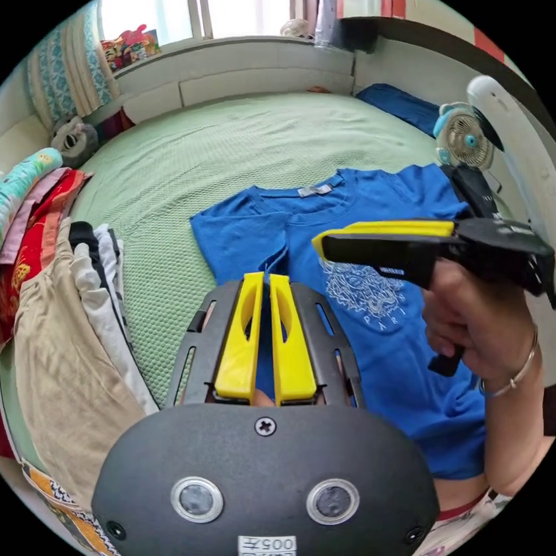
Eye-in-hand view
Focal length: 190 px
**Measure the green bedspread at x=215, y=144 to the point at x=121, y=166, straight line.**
453 mm

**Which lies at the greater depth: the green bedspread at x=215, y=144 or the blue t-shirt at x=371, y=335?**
The green bedspread

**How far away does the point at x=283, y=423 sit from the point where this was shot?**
46 mm

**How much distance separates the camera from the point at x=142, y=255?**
290 mm

